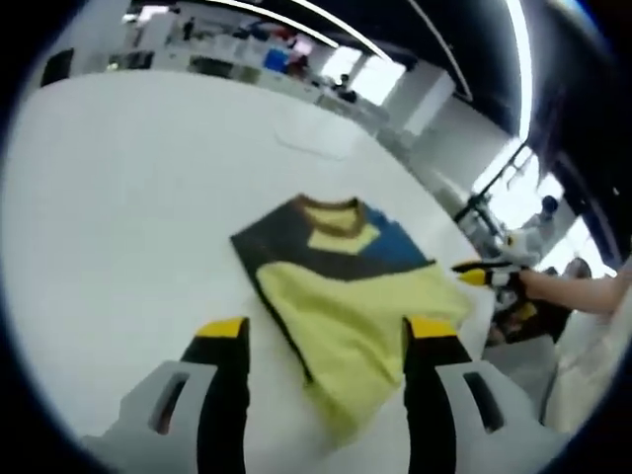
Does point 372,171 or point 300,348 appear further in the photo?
point 372,171

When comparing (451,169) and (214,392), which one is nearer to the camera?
(214,392)

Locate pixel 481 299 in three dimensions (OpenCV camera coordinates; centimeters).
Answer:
(43.0, 18.7, 43.3)

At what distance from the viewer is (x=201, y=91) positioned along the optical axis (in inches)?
16.90

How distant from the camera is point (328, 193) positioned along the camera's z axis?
36.5cm

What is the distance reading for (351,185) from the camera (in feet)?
1.44

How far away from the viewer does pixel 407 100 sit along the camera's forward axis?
345.1 centimetres

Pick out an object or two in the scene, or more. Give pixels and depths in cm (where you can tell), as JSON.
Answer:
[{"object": "white table", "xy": [129, 217]}, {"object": "brown ribbed collar", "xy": [331, 208], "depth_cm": 32.3}]

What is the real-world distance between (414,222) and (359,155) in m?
0.30

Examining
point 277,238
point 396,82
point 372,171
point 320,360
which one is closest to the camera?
point 320,360

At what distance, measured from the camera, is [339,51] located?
4.25 meters

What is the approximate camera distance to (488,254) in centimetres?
164.8

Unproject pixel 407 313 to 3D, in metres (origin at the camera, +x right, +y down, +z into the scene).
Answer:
(0.090, 0.089, 0.202)

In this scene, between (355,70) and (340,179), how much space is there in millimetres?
5560

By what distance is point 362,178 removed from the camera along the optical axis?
20.13 inches

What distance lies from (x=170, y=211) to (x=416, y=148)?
499.1cm

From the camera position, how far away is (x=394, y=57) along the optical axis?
137.43 inches

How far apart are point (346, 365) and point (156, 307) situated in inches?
6.02
